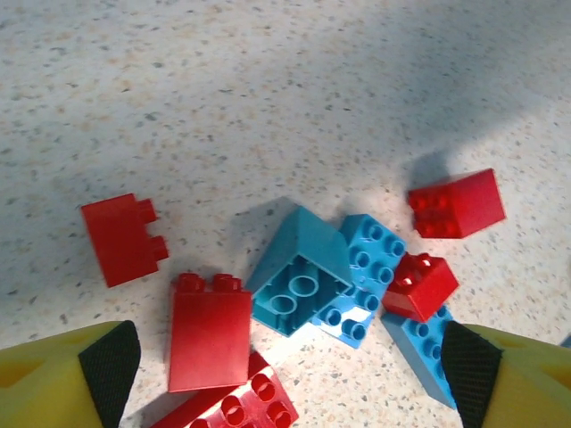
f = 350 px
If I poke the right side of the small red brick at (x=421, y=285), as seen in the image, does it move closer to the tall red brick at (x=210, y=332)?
yes

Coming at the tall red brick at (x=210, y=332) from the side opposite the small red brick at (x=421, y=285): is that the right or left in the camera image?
left

